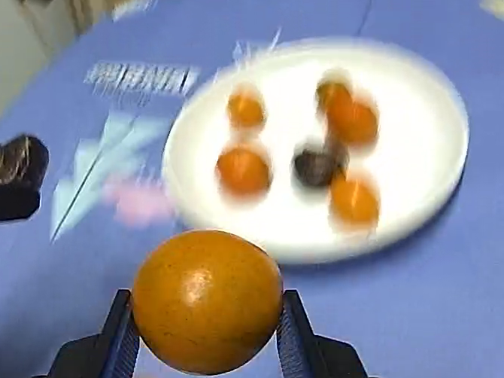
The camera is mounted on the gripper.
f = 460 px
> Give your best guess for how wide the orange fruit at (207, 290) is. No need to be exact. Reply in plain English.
About 4 cm across.
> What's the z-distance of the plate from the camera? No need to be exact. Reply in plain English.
35 cm, roughly.
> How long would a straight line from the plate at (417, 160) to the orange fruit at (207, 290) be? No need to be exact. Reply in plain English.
They're about 30 cm apart.
